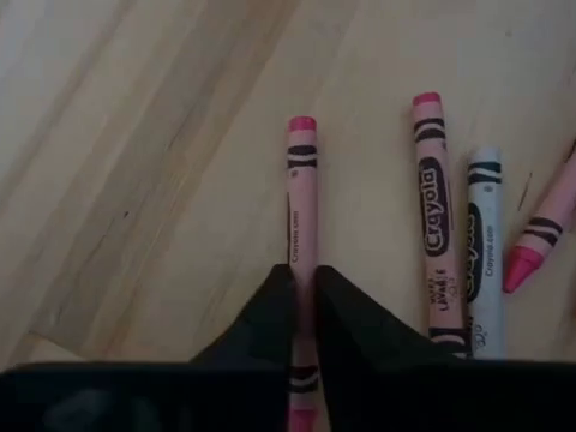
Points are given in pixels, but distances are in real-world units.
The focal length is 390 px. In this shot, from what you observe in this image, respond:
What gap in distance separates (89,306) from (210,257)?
0.032 meters

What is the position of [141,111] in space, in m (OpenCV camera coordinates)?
(-0.039, -0.028, 0.102)

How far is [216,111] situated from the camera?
0.104 metres

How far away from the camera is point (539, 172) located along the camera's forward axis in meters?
0.110

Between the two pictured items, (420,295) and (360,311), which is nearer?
(360,311)

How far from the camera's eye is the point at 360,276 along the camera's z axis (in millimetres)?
101

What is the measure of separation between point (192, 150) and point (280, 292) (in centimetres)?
4.5

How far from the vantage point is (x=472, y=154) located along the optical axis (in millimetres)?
108

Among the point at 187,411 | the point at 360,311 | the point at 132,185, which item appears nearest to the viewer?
the point at 187,411

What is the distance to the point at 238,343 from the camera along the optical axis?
6.3 cm

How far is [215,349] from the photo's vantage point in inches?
2.41

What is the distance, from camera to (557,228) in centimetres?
10.3

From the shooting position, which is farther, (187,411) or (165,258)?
(165,258)

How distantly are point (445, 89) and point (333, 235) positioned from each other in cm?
5.3

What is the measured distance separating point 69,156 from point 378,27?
9.3cm

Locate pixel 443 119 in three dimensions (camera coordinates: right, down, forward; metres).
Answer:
(0.041, -0.026, 0.105)

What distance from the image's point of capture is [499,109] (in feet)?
0.367

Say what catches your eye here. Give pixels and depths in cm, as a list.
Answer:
- pink crayon (300, 192): 9.9 cm
- worktop (61, 156): 9.8 cm
